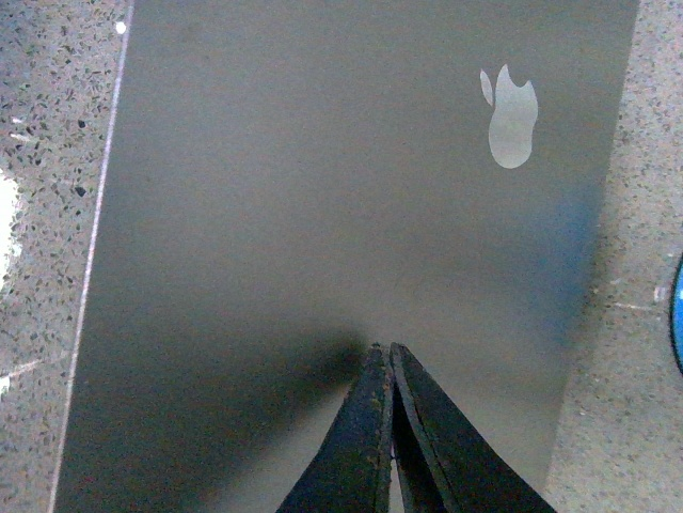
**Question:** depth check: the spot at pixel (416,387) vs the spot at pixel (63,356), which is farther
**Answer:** the spot at pixel (63,356)

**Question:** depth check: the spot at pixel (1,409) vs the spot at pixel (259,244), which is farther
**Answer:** the spot at pixel (1,409)

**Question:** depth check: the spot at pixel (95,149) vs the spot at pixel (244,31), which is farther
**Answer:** the spot at pixel (95,149)

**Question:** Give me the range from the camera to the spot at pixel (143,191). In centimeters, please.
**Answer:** 7.2cm

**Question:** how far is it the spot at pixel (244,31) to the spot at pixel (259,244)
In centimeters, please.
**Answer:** 4.0cm

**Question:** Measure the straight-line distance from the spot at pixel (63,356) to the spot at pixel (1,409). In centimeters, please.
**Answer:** 2.9cm

